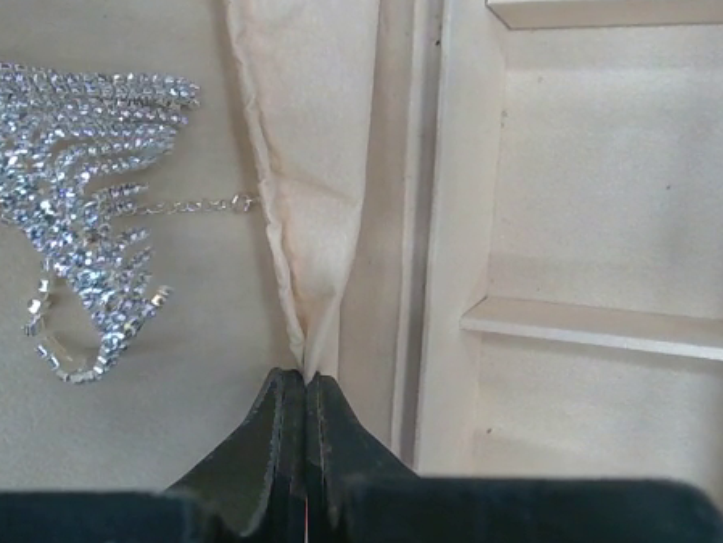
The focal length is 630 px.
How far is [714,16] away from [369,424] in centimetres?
13.6

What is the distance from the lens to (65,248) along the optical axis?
0.404 feet

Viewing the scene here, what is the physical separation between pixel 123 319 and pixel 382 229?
7.3 centimetres

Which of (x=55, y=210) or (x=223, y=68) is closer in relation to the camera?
(x=55, y=210)

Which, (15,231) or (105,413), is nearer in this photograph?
(15,231)

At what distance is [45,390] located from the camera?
0.129 metres

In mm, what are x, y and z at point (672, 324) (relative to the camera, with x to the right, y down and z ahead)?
(83, 15, 174)

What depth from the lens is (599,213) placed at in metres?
0.187

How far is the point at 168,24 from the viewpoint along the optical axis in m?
0.137

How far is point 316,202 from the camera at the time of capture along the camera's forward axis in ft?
0.519

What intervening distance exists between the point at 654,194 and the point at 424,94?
7.1cm

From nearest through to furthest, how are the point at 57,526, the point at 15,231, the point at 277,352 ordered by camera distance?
1. the point at 57,526
2. the point at 15,231
3. the point at 277,352

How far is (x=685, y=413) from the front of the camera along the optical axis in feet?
0.603

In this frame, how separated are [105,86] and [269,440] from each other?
8.0cm

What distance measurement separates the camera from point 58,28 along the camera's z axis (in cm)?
12.1

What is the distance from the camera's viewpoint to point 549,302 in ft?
0.645

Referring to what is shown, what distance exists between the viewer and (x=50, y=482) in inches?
5.20

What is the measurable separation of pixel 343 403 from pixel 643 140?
0.118 m

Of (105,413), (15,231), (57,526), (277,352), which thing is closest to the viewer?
(57,526)

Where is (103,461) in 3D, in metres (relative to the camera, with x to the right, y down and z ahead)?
(-0.060, 0.044, 0.141)

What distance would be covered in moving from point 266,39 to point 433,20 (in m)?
0.042

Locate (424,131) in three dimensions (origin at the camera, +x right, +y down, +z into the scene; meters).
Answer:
(0.016, -0.036, 0.166)

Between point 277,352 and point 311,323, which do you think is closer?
point 311,323
